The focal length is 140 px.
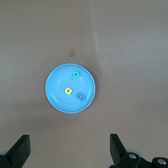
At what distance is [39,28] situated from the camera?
0.538 meters

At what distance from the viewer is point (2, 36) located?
53.9 centimetres

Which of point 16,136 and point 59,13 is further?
point 16,136

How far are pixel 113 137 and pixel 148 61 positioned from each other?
19.59 inches

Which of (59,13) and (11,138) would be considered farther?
(11,138)

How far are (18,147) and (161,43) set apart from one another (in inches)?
23.99

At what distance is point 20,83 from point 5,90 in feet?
0.230

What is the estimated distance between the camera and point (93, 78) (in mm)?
557

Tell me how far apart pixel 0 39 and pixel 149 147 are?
30.28 inches

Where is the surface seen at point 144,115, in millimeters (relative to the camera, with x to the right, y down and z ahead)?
(251, 133, 573)

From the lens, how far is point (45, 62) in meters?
0.549

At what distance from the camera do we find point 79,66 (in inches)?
20.83

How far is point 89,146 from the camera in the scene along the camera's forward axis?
58.0 centimetres

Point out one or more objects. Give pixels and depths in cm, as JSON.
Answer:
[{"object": "blue plate", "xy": [55, 99], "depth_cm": 55.2}]

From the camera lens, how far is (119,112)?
570 millimetres

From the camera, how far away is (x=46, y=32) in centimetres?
54.0

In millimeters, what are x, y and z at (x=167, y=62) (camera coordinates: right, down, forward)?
(337, -87, 558)
